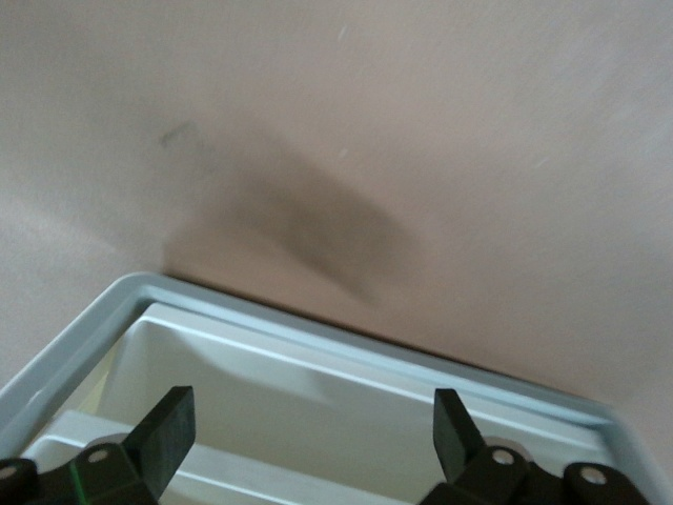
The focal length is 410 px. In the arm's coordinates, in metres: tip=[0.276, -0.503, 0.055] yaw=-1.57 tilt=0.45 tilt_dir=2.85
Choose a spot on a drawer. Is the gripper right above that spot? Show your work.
Drawer: at (347, 339)
Going straight down, the gripper lands at: (336, 314)
Gap right in the image ≈ 0.007 m
Gap up in the image ≈ -0.010 m
Image right, in the arm's axes = (cos(yaw), sin(yaw)) = (cos(-1.57), sin(-1.57)) = (0.001, -1.000)
Image up, in the arm's axes = (-sin(yaw), cos(yaw)) = (1.000, 0.001)
Move = gap right × image right + gap up × image up = 0.007 × (0.001, -1.000) + (-0.010) × (1.000, 0.001) = (-0.010, -0.007) m
New position = tip + move = (0.276, -0.503) + (-0.010, -0.007) = (0.266, -0.510) m
Distance to move = √((-0.010)² + (-0.007)²) = 0.012 m
Lined up (within 0.02 m)? 0.012 < 0.02, so yes
